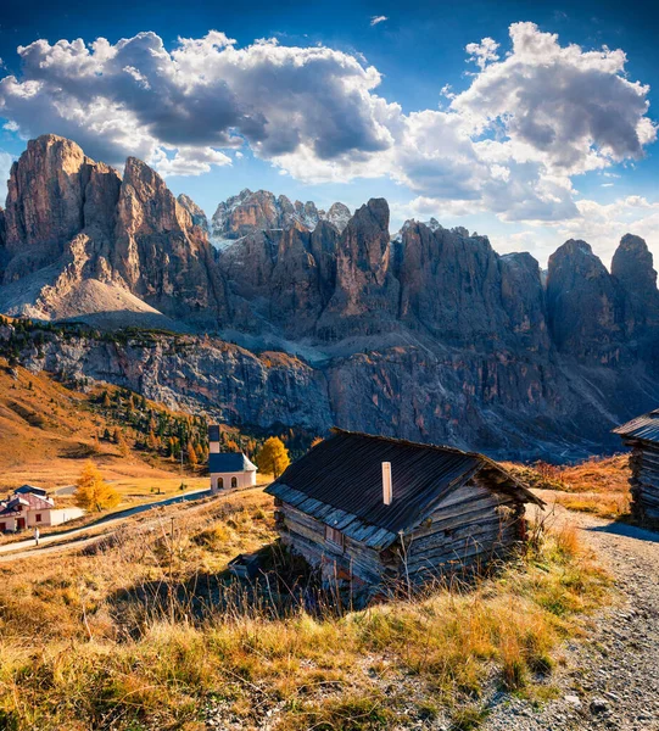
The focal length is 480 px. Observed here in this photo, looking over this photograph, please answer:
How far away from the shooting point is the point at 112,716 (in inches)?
183

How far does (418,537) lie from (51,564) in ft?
58.1

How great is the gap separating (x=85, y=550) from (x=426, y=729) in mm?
24072

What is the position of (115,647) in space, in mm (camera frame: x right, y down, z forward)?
(-2582, 3397, 5805)

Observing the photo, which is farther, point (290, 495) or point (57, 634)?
point (290, 495)

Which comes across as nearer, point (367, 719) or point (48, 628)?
point (367, 719)

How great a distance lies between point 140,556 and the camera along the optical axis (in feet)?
62.2

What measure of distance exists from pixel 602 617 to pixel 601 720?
3272 millimetres

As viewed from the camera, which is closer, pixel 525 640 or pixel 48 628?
pixel 525 640

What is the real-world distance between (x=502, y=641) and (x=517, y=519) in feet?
25.3

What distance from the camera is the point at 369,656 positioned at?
6309mm

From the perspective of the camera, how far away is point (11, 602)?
1229 cm

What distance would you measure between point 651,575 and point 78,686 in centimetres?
1149

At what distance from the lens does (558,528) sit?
52.3ft

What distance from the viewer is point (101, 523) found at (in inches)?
1674

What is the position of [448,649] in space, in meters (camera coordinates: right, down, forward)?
(1.51, 3.61, 6.11)

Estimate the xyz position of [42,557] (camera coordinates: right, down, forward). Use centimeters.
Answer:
(-1548, 1033, 2595)

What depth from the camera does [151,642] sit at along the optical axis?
19.2 ft

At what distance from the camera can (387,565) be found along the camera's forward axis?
40.0 ft

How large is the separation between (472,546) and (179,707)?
10.4 metres

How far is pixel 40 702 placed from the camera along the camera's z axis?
4672 millimetres

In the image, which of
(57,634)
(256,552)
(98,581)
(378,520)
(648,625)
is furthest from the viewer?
(256,552)

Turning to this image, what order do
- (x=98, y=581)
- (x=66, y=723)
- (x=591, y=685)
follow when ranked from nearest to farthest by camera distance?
(x=66, y=723)
(x=591, y=685)
(x=98, y=581)
